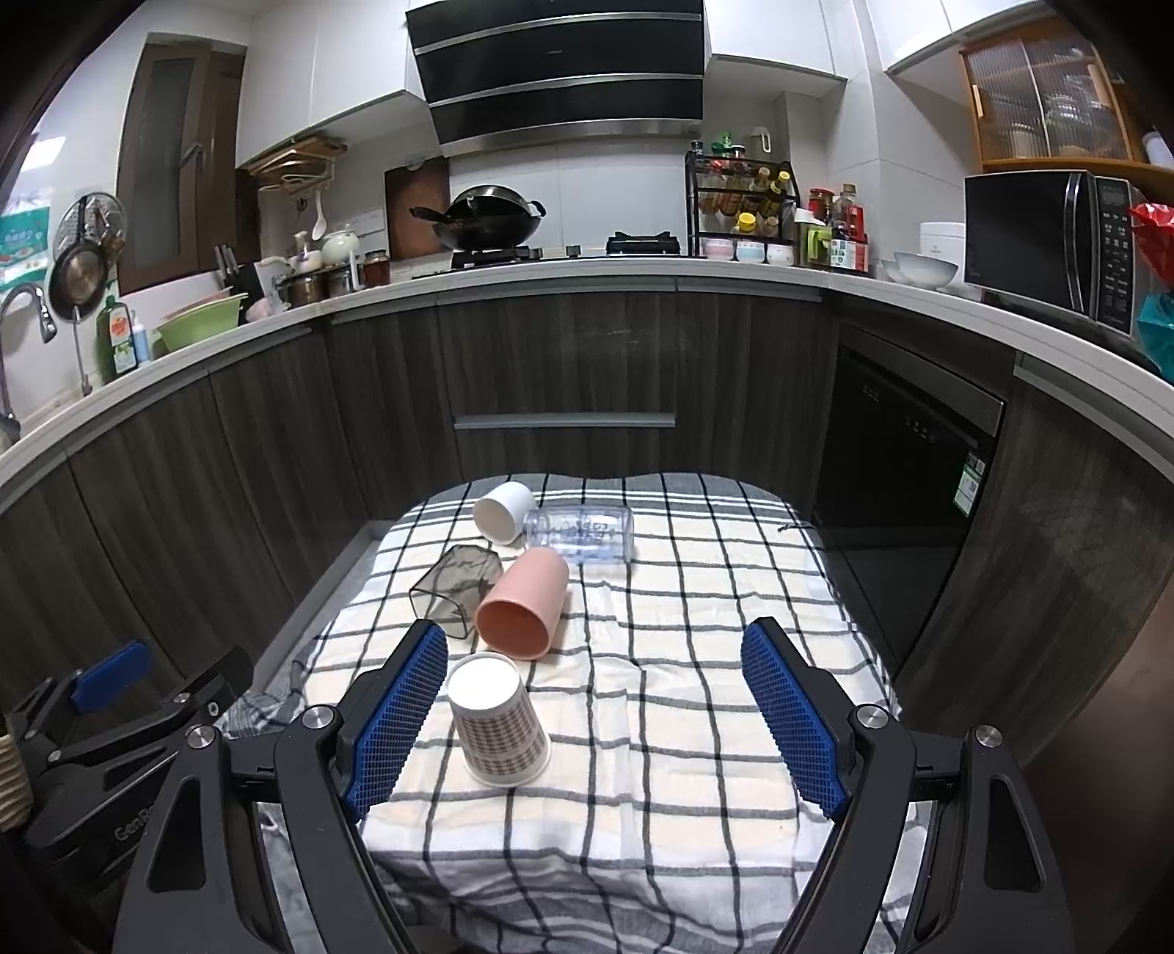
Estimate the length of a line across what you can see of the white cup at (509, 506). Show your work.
Real size ≈ 8.5 cm
Opposite edges: (482, 534), (528, 488)
Apparent size = √((528 - 482)² + (534 - 488)²) = 65 px
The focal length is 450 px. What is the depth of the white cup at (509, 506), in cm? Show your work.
Depth = focal length · real size / apparent size = 450 · 8.5 / 65 = 58.8 cm
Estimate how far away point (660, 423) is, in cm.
112.3
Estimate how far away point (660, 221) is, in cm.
131.9
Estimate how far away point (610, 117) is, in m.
1.041
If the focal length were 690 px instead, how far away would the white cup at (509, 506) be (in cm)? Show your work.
Depth = focal length · real size / apparent size = 690 · 8.5 / 65 = 90.2 cm
